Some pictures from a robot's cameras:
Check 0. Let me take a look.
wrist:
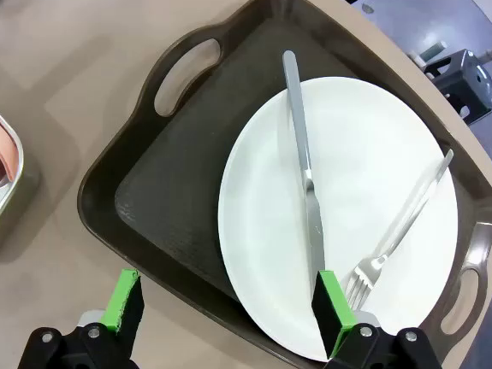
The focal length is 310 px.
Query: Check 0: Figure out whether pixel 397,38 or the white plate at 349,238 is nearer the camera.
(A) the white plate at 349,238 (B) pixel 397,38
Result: (A) the white plate at 349,238
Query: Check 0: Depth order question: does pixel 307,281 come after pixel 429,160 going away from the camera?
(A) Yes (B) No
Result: (B) No
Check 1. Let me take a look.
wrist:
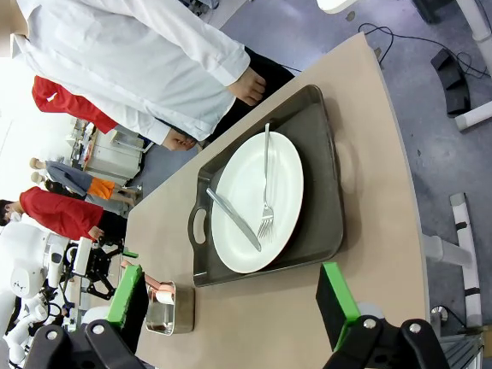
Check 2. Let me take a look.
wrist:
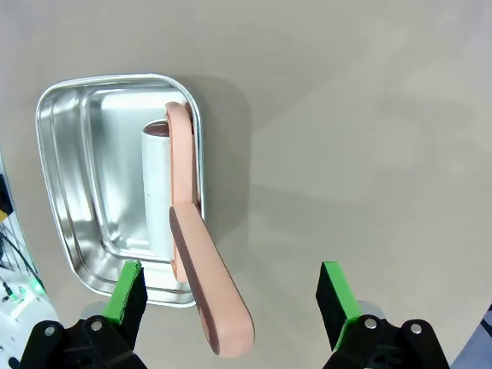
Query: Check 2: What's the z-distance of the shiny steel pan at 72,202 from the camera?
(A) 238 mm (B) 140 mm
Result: (A) 238 mm
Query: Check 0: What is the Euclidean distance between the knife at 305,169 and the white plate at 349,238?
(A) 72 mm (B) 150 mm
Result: (A) 72 mm
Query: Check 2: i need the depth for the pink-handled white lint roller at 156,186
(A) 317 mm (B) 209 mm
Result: (B) 209 mm
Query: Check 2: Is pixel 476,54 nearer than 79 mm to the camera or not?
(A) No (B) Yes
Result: (A) No
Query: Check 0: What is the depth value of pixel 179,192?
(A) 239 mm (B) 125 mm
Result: (A) 239 mm
